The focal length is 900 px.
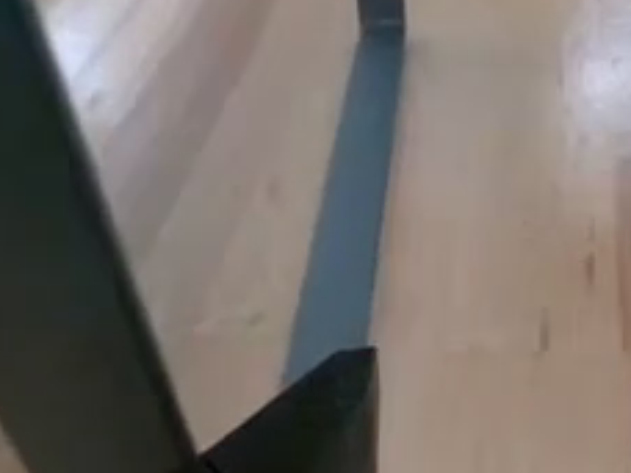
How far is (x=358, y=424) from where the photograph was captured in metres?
0.089

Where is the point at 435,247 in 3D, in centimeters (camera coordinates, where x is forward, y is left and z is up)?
(21.0, -2.9, -0.3)

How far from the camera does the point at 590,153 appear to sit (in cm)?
23.4

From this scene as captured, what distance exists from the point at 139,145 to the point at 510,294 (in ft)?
0.384

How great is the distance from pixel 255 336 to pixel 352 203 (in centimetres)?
4.9

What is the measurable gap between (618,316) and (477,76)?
0.363 ft

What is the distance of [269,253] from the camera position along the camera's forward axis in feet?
0.703

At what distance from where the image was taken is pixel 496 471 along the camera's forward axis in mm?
158

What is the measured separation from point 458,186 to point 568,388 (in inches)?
2.81

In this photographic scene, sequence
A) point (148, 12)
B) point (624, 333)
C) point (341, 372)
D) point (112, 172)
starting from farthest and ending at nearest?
point (148, 12), point (112, 172), point (624, 333), point (341, 372)

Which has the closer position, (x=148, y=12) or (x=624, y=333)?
(x=624, y=333)

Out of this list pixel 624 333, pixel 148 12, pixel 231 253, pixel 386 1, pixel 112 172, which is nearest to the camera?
pixel 624 333

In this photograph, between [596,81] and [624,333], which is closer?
[624,333]

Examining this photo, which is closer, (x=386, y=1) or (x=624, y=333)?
(x=624, y=333)

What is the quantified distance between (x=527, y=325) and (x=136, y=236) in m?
0.097

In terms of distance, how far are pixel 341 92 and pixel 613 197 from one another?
0.301 feet

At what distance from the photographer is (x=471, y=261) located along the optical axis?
0.204 m

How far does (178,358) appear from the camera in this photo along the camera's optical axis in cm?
19.0

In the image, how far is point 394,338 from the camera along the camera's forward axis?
187 millimetres

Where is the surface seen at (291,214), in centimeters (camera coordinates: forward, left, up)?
(22.5, 0.5, 0.5)

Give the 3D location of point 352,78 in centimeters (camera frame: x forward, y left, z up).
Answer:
(27.5, -1.2, 4.8)

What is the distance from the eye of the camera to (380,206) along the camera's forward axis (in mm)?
223

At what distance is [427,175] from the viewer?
0.233 meters
